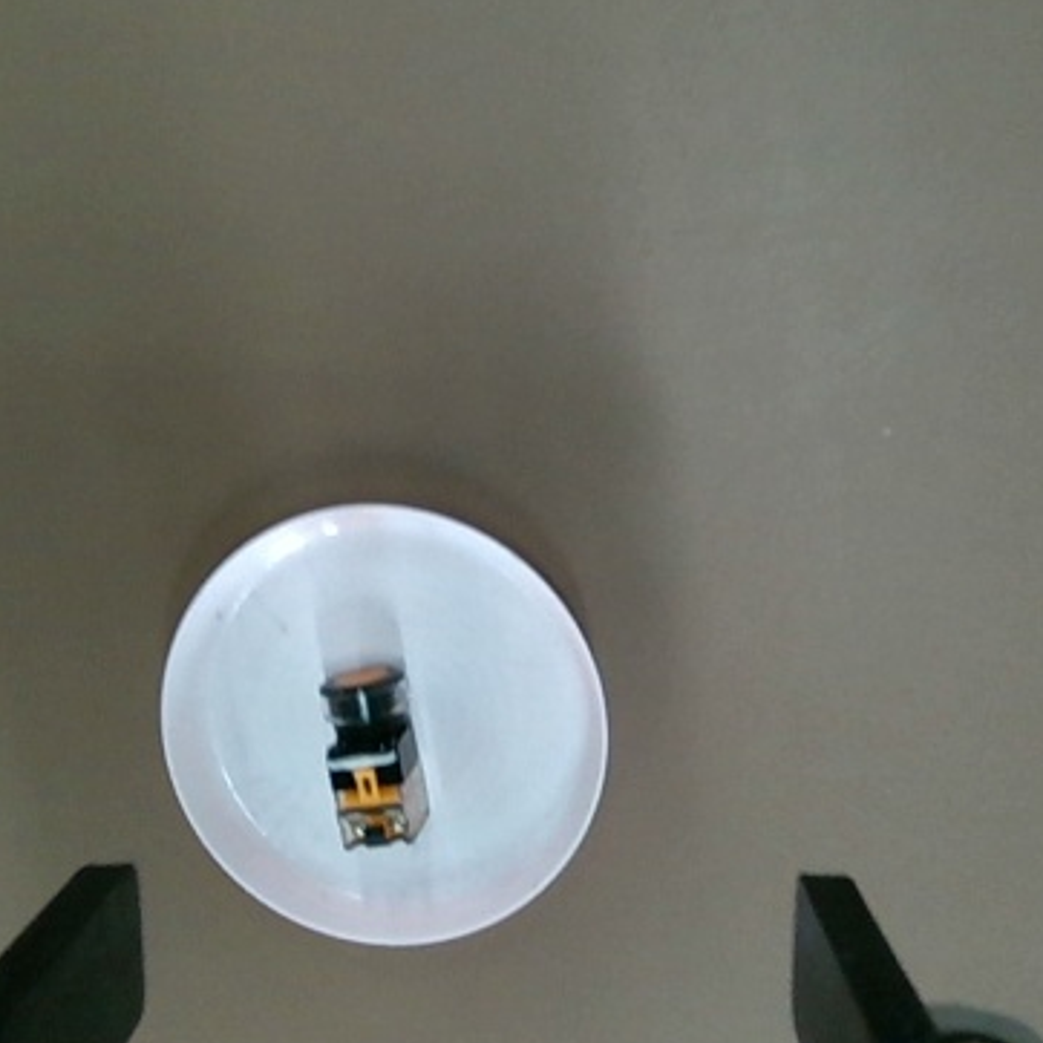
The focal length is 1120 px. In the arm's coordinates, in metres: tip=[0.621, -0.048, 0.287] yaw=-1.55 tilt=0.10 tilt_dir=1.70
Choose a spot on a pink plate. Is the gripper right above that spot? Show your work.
Pink plate: at (243, 750)
Going straight down, the gripper lands at: (590, 549)
Offset right in the picture ~ -0.149 m
Offset up in the picture ~ -0.087 m
Picture right, in the arm's axes = (cos(yaw), sin(yaw)) = (cos(-1.55), sin(-1.55)) = (0.021, -1.000)
Picture up, in the arm's axes = (-sin(yaw), cos(yaw)) = (1.000, 0.021)
Move = offset right * picture right + offset up * picture up = -0.149 * (0.021, -1.000) + (-0.087) * (1.000, 0.021) = (-0.090, 0.147) m
New position = tip + move = (0.621, -0.048) + (-0.090, 0.147) = (0.531, 0.099) m
Distance to move = sqrt((-0.090)**2 + 0.147**2) = 0.172 m
Lined up (within 0.02 m)? 0.172 >= 0.02, so no
